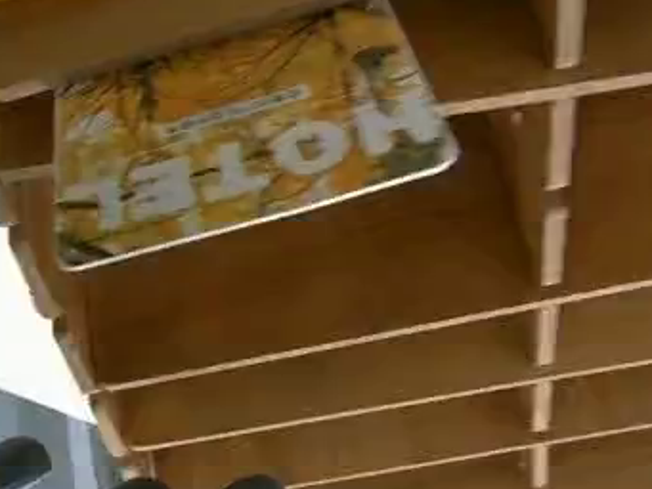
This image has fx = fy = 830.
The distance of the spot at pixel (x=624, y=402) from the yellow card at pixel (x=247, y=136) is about 144 millimetres.
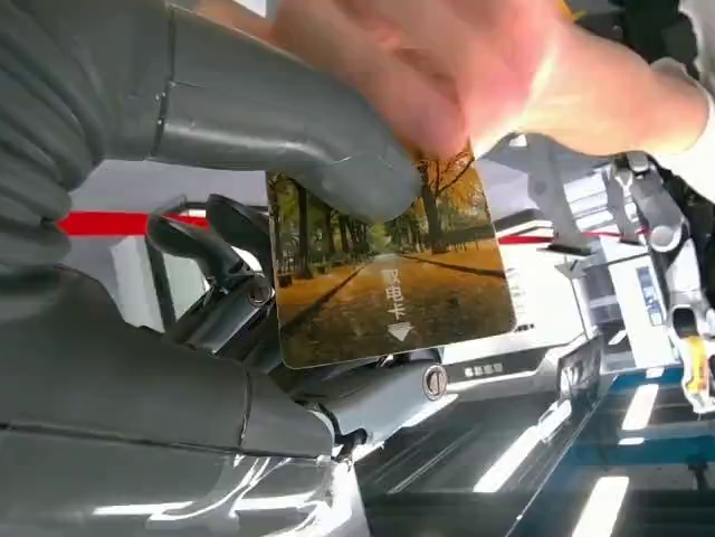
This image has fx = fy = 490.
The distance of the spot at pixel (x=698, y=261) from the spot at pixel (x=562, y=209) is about 1665 millimetres.
